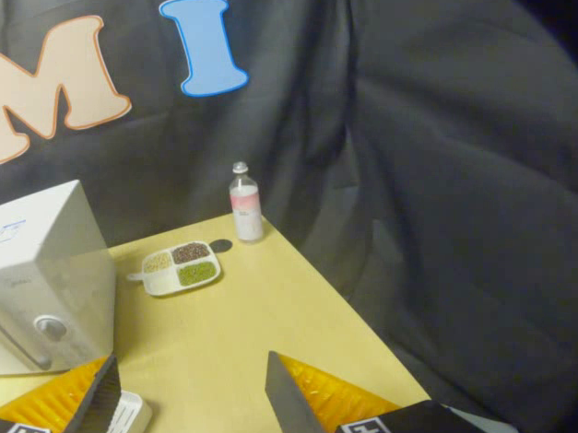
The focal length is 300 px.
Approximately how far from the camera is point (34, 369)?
257 mm

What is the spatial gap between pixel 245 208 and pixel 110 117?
376mm

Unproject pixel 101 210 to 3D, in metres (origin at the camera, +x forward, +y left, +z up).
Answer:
(0.607, 0.442, 0.023)

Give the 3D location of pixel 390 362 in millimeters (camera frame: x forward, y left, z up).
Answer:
(351, -161, -217)

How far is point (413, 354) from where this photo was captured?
0.967 metres

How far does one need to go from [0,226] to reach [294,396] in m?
0.479

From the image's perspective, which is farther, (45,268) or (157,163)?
(157,163)

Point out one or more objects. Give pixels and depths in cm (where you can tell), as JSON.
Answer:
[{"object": "divided food tray", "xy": [179, 265], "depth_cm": 57.3}, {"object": "pale wood-grain table", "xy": [225, 360], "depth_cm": 37.0}, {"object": "clear bottle", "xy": [246, 204]}]

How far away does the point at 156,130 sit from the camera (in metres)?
0.595

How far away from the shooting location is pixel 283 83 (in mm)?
683

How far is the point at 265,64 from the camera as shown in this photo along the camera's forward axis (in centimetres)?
64.5

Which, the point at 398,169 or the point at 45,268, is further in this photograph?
the point at 398,169

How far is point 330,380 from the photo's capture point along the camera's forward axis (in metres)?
0.112

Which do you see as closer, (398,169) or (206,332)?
(206,332)

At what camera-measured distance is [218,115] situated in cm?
65.4

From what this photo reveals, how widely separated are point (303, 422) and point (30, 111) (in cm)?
72.0

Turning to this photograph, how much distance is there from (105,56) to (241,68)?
314mm

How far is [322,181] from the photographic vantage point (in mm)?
903
